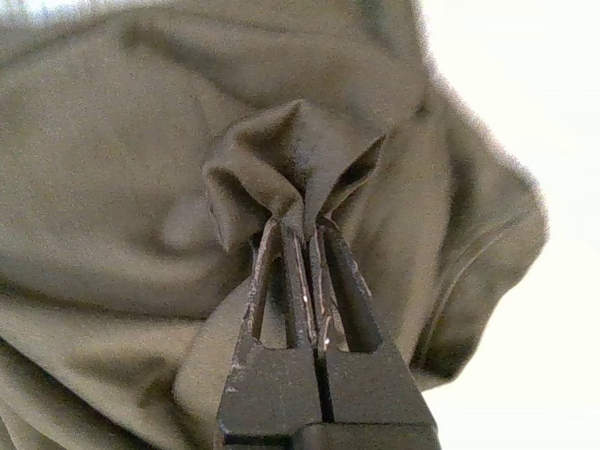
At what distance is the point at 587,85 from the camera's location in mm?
172

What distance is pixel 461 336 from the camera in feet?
0.559

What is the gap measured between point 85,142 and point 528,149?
172 mm

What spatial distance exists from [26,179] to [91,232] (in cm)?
2.8

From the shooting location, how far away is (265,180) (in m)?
0.130

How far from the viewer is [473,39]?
0.538ft

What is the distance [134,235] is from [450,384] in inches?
6.03

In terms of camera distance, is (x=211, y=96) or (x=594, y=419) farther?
(x=594, y=419)

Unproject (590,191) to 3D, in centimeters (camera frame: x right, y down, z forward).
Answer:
(12.2, -1.4, 17.9)

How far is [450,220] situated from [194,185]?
0.327 feet

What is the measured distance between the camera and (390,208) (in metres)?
0.155

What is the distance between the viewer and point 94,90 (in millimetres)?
128

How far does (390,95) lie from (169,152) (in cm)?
8.0

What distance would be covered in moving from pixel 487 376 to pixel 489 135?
4.23 inches

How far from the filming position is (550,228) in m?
0.182

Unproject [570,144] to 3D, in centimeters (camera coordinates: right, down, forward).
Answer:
(11.2, -3.3, 17.6)

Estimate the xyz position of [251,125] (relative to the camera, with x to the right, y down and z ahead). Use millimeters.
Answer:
(-16, -33, 132)

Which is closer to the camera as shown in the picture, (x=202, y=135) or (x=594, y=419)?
(x=202, y=135)

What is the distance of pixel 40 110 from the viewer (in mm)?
126

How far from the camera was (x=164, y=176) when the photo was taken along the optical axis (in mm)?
138
